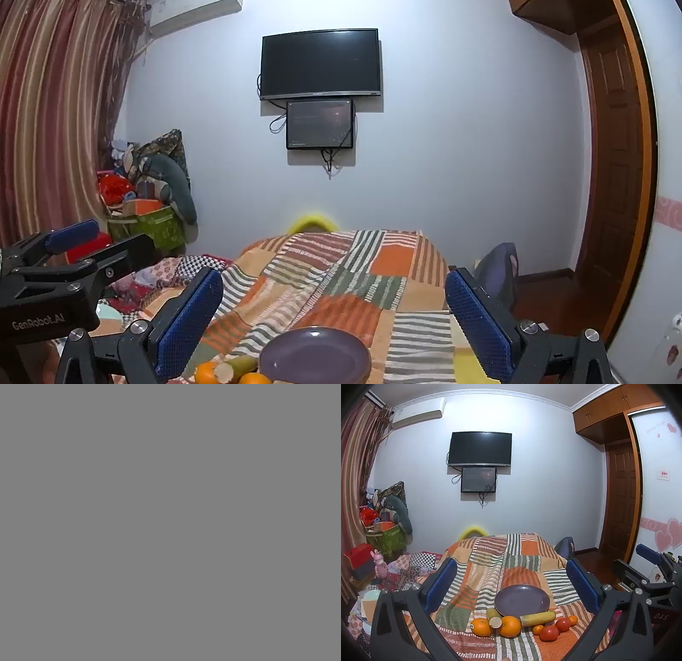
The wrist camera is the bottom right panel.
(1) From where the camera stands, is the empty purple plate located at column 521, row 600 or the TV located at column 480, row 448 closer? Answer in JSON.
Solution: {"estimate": "empty purple plate"}
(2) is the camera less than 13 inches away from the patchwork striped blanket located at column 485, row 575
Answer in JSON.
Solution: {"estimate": false}
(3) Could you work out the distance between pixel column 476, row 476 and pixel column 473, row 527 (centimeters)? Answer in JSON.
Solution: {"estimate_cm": 59.3}
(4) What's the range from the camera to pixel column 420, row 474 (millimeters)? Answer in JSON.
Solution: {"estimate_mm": 1241}
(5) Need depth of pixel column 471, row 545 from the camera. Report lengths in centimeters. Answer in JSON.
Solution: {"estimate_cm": 75.7}
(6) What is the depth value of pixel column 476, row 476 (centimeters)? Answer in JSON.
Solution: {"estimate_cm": 134.6}
